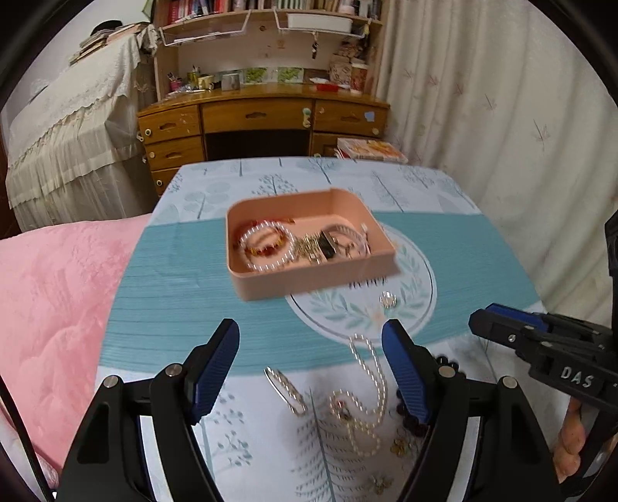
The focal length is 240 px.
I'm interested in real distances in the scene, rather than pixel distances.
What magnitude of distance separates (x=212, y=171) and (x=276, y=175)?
0.140 meters

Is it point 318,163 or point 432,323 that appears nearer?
point 432,323

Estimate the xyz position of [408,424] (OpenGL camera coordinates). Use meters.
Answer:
(0.093, -0.149, -0.166)

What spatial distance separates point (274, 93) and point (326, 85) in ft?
0.999

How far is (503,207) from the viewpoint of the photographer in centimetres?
40.6

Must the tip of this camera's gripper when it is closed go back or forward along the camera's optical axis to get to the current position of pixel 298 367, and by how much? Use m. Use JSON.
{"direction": "forward", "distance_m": 0.077}

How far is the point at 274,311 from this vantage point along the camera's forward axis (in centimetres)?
24.7

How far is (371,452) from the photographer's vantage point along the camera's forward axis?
0.153 m

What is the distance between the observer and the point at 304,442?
6.32 inches

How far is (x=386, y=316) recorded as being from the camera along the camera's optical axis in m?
0.249

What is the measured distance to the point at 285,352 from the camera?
21.7 centimetres

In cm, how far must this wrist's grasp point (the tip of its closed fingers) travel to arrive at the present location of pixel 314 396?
10.5

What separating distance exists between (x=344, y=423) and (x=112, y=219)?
1512 millimetres

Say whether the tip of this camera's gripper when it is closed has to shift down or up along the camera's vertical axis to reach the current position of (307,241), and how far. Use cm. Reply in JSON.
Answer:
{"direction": "up", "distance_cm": 6.1}

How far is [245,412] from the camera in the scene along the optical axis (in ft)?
0.573

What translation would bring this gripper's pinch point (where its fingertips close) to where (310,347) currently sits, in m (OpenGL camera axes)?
(0.003, -0.049, -0.091)

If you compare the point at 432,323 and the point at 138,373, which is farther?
the point at 432,323

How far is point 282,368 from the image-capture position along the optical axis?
0.675 ft

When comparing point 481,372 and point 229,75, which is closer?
point 481,372

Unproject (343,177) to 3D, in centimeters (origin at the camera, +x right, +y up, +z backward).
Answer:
(7.1, 16.8, -44.6)

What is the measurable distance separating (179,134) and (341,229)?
3.299ft

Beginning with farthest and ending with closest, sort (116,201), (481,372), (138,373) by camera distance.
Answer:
(116,201) > (481,372) > (138,373)

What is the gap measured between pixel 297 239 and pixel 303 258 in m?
0.034

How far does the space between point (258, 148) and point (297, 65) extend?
0.642 metres

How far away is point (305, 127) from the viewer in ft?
3.076

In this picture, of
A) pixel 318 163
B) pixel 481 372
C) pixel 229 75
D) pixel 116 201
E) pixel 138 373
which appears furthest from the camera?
pixel 116 201

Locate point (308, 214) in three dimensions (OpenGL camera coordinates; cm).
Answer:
(0.2, 6.9, -34.3)
